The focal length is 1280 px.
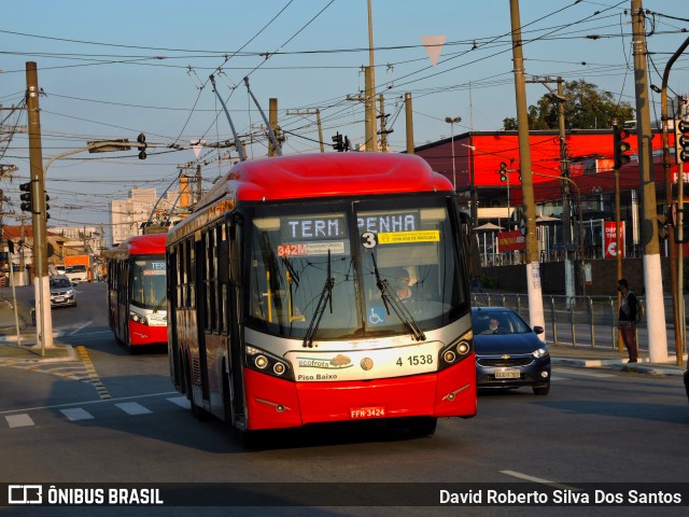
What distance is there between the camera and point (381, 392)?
43.0ft

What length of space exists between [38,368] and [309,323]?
23945mm

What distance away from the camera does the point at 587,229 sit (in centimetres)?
7862

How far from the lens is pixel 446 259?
13555 millimetres

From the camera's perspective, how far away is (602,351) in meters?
34.3

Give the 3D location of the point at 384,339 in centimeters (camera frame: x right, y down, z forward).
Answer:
(42, 84, 1317)

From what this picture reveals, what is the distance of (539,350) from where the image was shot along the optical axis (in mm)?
21172

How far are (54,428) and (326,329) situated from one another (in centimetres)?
781

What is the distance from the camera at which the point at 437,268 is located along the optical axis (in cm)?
1348

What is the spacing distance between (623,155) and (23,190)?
19938 mm

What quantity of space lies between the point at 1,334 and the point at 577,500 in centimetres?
4706

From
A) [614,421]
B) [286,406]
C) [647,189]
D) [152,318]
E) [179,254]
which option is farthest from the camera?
[152,318]

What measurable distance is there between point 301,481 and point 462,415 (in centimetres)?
254

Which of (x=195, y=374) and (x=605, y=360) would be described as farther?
(x=605, y=360)

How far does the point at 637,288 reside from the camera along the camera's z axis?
61.8m

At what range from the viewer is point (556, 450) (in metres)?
13.0

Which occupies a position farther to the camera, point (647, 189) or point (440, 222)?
point (647, 189)

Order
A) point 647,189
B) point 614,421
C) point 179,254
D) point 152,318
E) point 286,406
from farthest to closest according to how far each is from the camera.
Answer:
point 152,318 > point 647,189 > point 179,254 > point 614,421 > point 286,406

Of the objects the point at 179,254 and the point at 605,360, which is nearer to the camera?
the point at 179,254

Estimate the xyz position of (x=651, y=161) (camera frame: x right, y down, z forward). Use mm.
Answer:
(6952, -2204, 28953)

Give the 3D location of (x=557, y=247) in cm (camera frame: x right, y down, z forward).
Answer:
(1056, -56, 6356)

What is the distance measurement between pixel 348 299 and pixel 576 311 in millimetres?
25033

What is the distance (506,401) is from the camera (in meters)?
20.3
